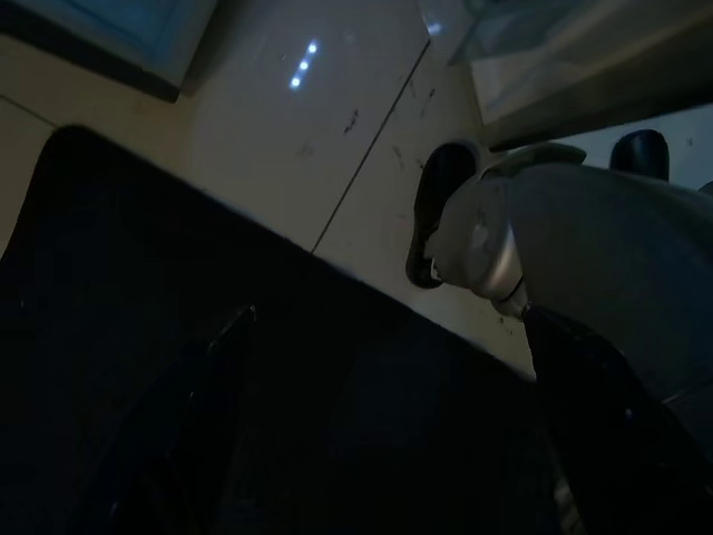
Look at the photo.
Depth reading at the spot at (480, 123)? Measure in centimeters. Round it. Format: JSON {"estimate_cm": 58}
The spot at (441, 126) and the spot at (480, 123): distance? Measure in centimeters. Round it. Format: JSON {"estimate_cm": 5}
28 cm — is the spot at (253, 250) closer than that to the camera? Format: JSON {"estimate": false}
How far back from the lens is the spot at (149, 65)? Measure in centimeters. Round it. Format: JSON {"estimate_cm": 44}
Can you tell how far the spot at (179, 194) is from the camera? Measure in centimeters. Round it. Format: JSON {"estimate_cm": 55}
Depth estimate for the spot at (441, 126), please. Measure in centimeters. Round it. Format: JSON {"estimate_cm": 59}
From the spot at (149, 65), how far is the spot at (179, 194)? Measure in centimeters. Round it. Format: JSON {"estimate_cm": 16}
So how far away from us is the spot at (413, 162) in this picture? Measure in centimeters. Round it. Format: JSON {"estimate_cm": 61}
